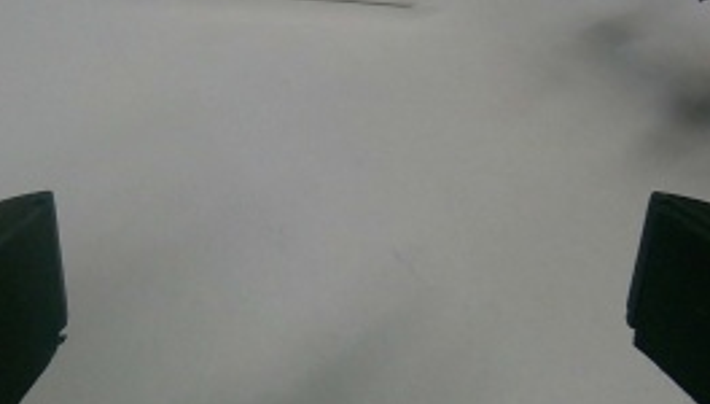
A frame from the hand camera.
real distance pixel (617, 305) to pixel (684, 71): 236 millimeters
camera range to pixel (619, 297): 241 millimeters
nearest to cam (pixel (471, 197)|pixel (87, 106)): pixel (87, 106)
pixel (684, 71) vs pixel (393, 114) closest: pixel (393, 114)
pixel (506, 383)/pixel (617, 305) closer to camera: pixel (506, 383)
